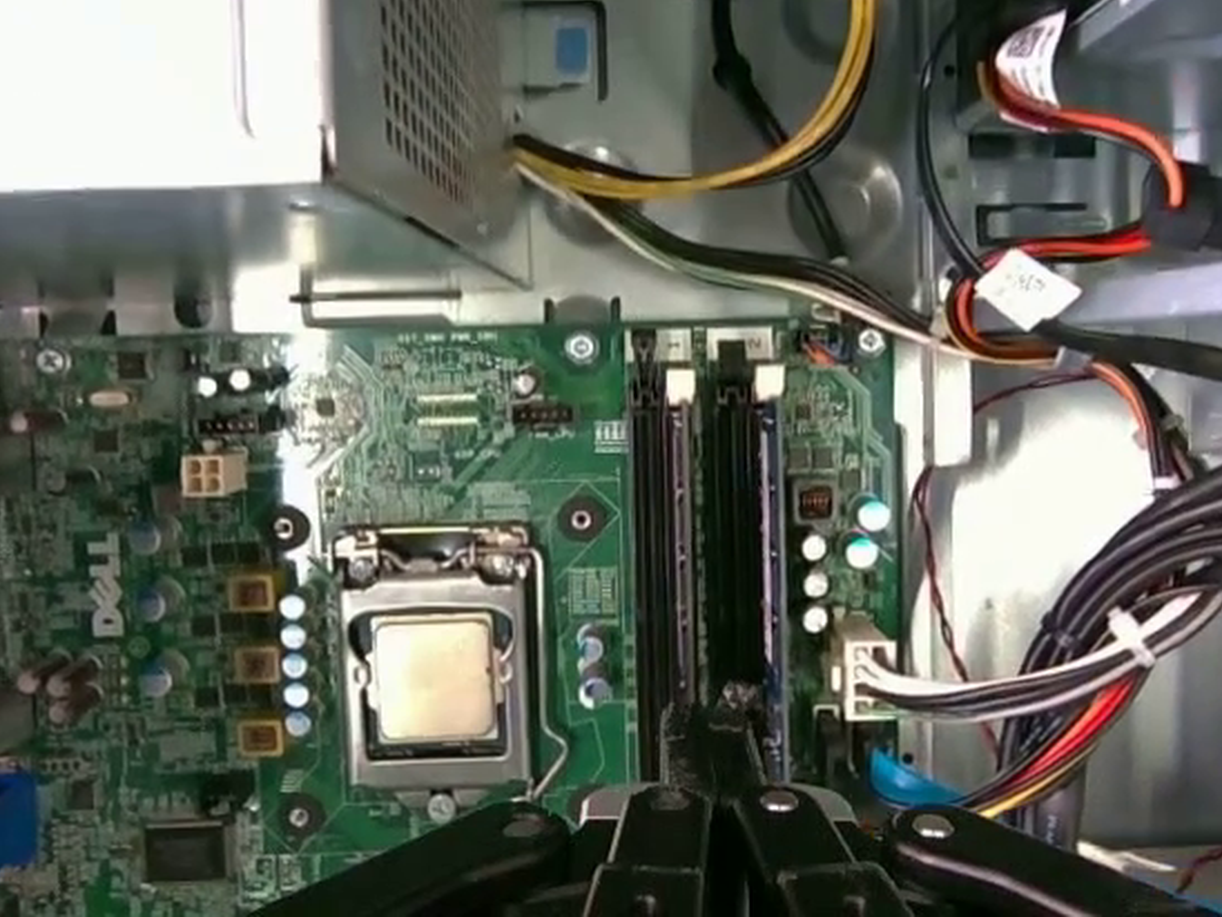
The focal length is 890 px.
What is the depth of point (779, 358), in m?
0.224
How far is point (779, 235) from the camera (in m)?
0.232
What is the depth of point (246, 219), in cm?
10.1
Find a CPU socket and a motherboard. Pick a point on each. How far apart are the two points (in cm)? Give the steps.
CPU socket: pixel (435, 610), depth ≈ 22.0 cm
Motherboard: pixel (326, 592), depth ≈ 22.1 cm
Offset in the image plane ≈ 2.8 cm
Depth offset = 22.1 − 22.0 = 0.1 cm
Straight-line distance = √(offset in the image plane² + depth offset²) = √(2.8² + 0.1²) = 2.8 cm
